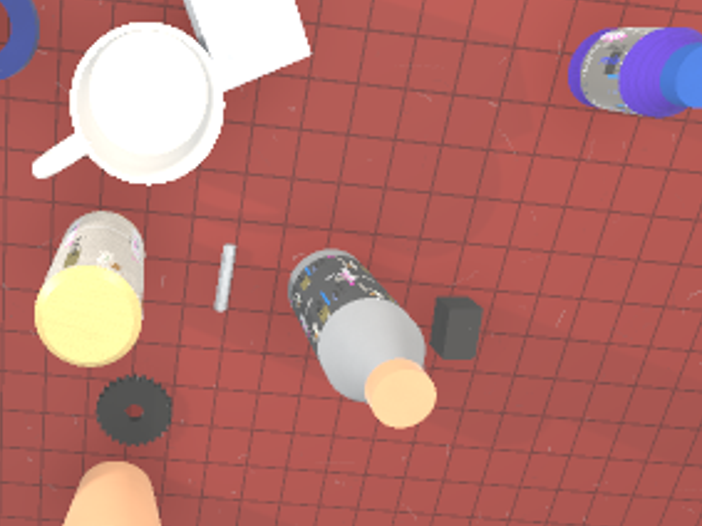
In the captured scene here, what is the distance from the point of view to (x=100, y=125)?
1.523ft

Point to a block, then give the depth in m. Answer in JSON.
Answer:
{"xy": [249, 21], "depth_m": 0.406}

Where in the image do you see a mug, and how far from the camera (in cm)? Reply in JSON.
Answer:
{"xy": [142, 105], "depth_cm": 46.8}

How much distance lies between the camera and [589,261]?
0.570m

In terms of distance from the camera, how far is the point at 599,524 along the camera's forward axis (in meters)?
0.637

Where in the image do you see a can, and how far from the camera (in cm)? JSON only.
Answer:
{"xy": [93, 291], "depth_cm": 36.0}

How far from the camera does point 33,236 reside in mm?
474

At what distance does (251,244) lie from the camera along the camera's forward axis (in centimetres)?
51.1

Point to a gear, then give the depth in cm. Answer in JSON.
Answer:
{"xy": [140, 395], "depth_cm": 51.2}

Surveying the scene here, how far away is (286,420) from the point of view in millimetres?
551

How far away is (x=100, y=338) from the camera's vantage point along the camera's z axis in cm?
36.6

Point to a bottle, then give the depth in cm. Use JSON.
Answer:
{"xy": [363, 336], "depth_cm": 39.8}
